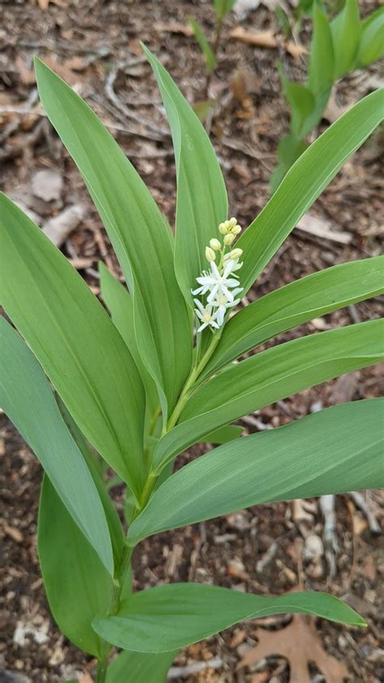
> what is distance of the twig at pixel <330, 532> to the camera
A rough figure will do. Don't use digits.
Three hundred seventy millimetres.
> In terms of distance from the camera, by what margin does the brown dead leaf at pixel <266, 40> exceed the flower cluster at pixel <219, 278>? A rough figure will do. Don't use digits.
Three hundred fifty-two millimetres.
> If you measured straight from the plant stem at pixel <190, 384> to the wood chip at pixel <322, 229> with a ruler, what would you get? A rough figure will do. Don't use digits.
Two hundred seventy-four millimetres.
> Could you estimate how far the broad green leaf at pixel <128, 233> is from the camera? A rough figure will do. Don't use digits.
Two hundred thirty-two millimetres.
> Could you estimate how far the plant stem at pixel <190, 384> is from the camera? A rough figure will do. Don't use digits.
Two hundred thirty-six millimetres.
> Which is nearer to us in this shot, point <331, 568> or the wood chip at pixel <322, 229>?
Point <331, 568>.
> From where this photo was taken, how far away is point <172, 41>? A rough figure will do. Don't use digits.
Five hundred forty-six millimetres.
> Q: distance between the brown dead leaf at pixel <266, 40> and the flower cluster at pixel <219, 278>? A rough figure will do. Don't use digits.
Four hundred seven millimetres.
